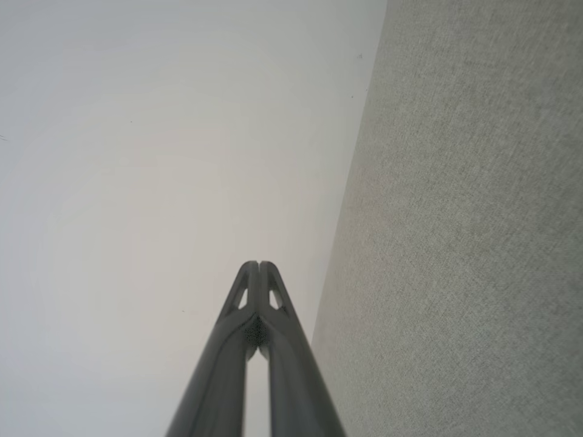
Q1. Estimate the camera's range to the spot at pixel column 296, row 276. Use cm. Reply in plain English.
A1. The camera is separated from the spot at pixel column 296, row 276 by 79.1 centimeters.

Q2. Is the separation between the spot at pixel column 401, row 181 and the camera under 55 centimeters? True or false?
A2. True.

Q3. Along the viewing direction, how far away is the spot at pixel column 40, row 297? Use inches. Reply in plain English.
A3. From the lens, the spot at pixel column 40, row 297 is about 26.5 inches away.

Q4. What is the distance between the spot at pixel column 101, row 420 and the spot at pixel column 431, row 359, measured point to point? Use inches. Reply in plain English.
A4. Between the spot at pixel column 101, row 420 and the spot at pixel column 431, row 359, the distance is 40.3 inches.

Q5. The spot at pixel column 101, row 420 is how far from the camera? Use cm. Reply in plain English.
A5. The camera sees the spot at pixel column 101, row 420 at a depth of 78.9 centimeters.

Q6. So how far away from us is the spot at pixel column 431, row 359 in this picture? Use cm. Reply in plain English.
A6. In this image, the depth of the spot at pixel column 431, row 359 is roughly 21.3 centimeters.

